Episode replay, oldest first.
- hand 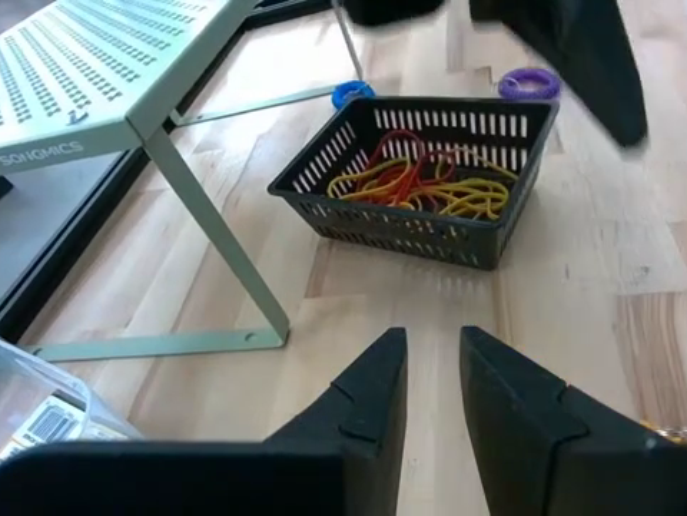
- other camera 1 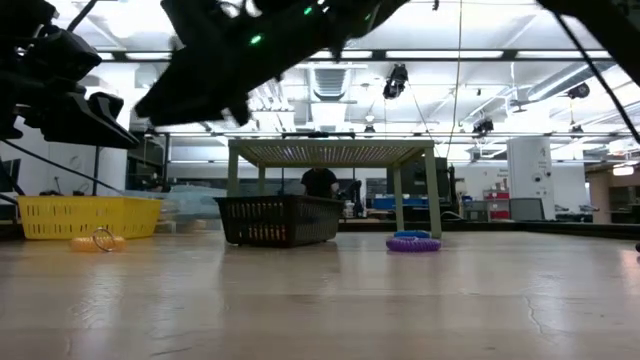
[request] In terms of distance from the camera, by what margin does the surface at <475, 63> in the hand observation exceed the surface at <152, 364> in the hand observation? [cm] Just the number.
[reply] 13.5
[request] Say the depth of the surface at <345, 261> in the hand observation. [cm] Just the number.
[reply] 31.2
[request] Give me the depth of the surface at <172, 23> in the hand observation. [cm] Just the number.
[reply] 25.8
